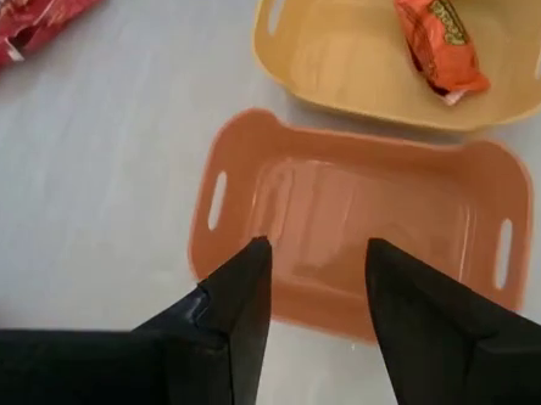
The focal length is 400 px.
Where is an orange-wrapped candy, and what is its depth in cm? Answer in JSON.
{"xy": [433, 27], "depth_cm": 23.0}
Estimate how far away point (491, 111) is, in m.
0.23
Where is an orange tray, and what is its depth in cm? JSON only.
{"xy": [322, 190], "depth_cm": 24.8}
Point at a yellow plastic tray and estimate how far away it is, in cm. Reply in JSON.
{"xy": [330, 48], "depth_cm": 26.4}
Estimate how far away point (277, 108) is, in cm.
27.1
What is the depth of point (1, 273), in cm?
29.4
